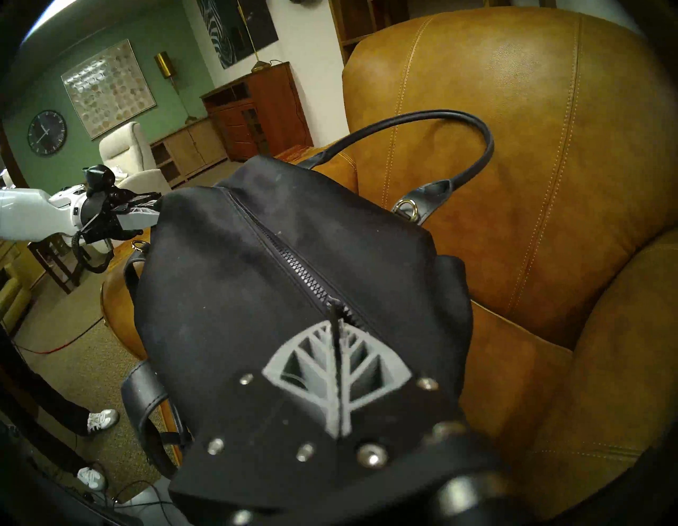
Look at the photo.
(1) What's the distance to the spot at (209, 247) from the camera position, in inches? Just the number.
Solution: 8.0
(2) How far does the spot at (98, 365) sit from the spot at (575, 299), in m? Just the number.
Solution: 2.018
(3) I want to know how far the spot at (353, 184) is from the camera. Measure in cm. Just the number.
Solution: 63.2
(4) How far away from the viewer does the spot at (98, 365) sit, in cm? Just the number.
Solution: 122.2
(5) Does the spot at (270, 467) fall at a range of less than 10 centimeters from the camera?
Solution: yes
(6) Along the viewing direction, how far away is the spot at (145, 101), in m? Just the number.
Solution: 3.160
